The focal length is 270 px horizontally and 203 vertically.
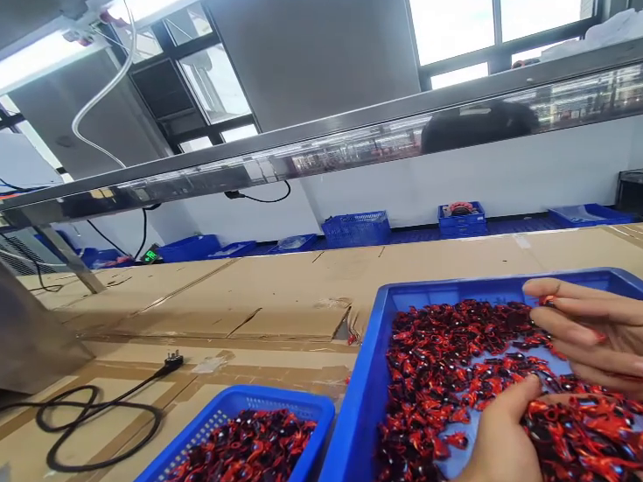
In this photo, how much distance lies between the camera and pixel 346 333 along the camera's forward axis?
600 mm

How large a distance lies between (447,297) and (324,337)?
0.966ft

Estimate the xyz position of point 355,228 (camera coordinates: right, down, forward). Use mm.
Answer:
(381, -174, 2886)

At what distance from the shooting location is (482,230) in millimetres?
2466

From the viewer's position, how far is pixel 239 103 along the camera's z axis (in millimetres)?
3391

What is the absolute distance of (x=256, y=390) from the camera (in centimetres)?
44.0

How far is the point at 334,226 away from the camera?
2922 millimetres

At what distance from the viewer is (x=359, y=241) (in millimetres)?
2875

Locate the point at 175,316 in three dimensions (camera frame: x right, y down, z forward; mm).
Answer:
(-461, 322, 970)

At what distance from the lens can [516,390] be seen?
195 millimetres

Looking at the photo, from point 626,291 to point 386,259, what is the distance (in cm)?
64.6

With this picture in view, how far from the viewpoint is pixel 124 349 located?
0.837 metres

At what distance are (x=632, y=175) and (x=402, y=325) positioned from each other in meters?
4.158

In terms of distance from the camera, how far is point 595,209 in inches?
113.07

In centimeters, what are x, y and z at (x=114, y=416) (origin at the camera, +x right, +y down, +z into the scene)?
(-37.8, 43.3, 57.4)

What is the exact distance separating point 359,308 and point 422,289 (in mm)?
209

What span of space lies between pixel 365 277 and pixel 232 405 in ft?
1.738
